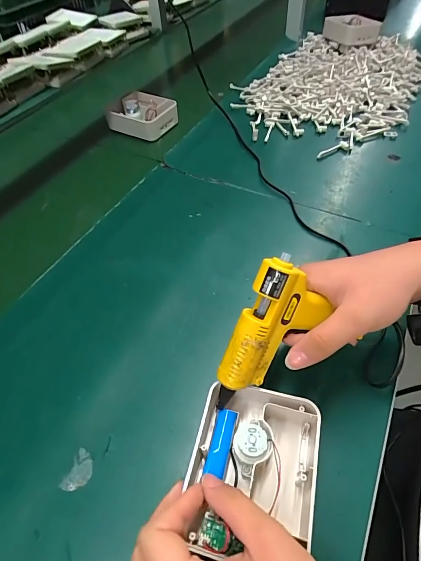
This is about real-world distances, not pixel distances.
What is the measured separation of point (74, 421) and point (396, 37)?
1100 millimetres

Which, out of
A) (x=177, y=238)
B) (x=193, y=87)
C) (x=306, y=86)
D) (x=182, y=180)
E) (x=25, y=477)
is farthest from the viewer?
(x=193, y=87)

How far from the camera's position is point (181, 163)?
0.59m

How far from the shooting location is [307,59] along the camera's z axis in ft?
2.65

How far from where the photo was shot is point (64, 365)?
389 millimetres

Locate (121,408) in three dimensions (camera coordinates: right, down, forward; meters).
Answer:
(-0.100, 0.143, 0.376)

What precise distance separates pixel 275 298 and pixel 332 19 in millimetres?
939

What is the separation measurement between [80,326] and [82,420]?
0.11 m

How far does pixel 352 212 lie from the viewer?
502 mm

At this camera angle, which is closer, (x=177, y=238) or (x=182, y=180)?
(x=177, y=238)

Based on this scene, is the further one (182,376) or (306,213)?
(306,213)

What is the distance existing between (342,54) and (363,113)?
27.4cm

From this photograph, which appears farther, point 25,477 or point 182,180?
point 182,180

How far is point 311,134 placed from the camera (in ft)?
2.08

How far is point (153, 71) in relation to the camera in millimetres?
1016

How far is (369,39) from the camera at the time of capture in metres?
0.82

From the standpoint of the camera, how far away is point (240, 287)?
428mm

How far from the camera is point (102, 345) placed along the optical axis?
1.313ft

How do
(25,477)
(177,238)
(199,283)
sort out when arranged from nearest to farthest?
1. (25,477)
2. (199,283)
3. (177,238)

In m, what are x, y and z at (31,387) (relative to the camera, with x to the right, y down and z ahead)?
(-0.199, 0.119, 0.374)

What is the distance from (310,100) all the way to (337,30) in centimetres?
33.5

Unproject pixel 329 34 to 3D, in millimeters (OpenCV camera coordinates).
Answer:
(307, -636, 871)

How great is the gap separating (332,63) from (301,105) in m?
0.21
